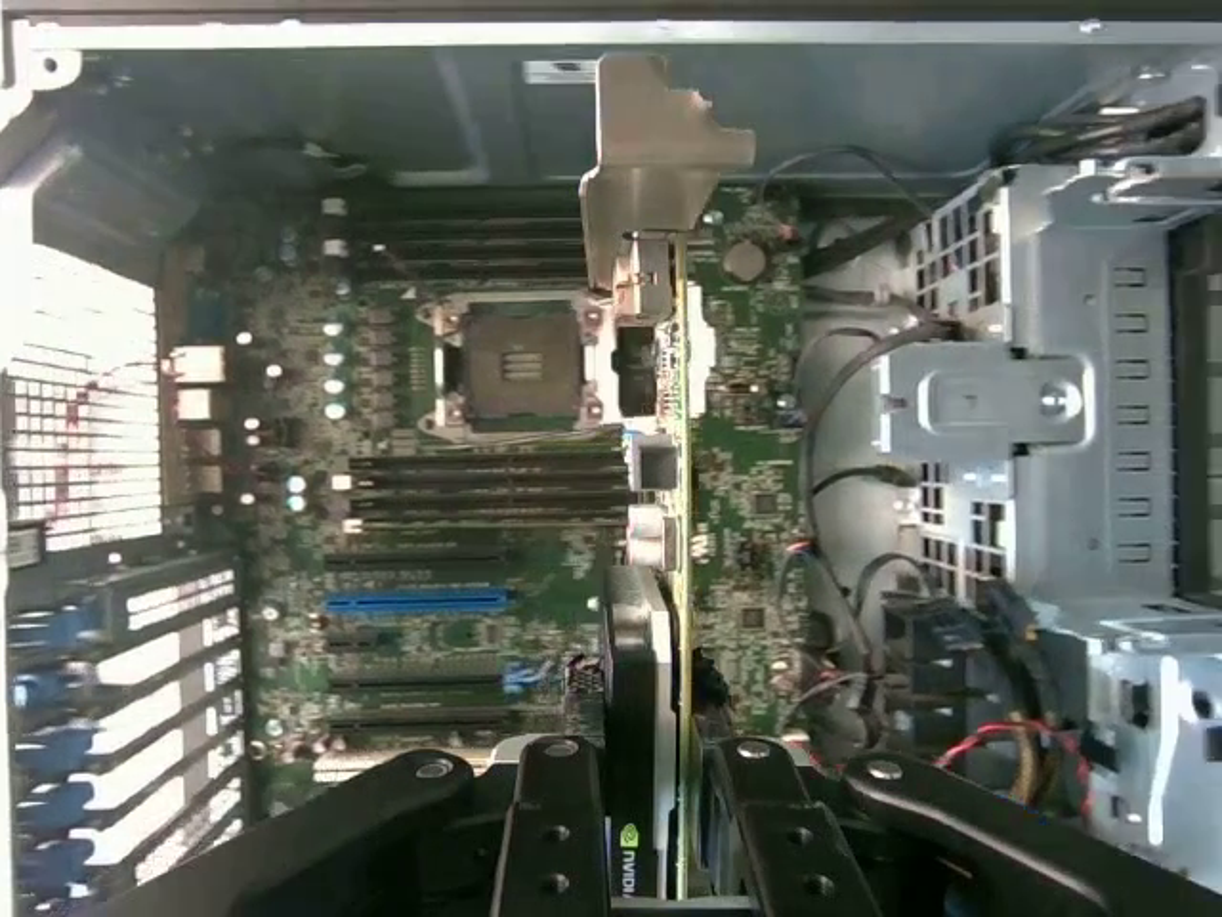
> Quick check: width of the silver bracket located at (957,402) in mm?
49 millimeters
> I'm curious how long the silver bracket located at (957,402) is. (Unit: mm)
85 millimeters
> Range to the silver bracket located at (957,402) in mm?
306 millimeters
